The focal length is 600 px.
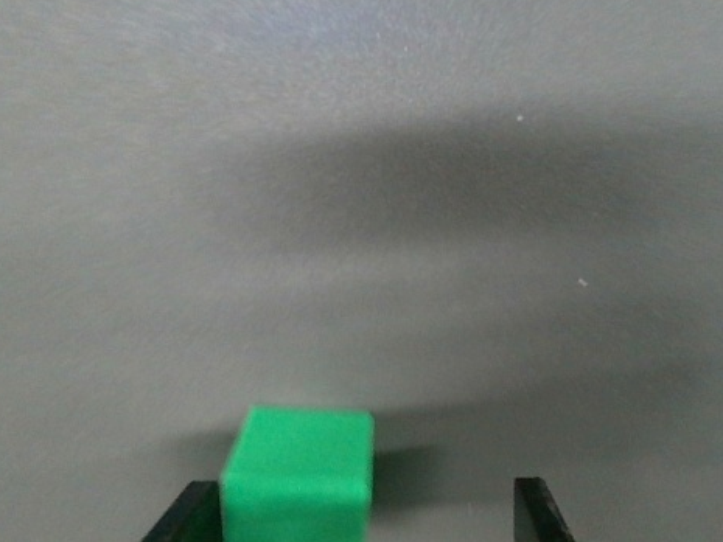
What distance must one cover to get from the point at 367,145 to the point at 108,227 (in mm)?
67

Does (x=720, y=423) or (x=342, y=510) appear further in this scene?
(x=720, y=423)

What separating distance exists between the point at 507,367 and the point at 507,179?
51mm

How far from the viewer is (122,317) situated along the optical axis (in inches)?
6.34

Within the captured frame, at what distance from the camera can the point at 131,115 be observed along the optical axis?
5.76 inches

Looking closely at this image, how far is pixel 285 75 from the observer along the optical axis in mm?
142

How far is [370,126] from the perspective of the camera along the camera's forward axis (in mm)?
144

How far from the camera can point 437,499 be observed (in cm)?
17.3

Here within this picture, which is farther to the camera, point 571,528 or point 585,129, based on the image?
point 571,528

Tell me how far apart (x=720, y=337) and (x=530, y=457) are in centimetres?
6.2

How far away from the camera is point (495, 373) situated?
161 millimetres

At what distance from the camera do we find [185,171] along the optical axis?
0.490 feet

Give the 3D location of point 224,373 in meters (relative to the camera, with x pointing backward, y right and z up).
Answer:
(-0.164, -0.037, -0.028)

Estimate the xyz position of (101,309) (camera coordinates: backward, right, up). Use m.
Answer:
(-0.161, -0.067, -0.010)

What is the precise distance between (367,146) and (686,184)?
7.9 centimetres

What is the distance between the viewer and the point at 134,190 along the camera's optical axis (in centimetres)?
15.1

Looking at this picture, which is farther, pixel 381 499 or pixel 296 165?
pixel 381 499

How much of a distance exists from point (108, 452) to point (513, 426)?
11.5 cm

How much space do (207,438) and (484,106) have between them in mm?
116

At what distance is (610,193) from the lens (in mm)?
146

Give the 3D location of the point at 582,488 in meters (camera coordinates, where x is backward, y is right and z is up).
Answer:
(-0.171, 0.065, -0.064)
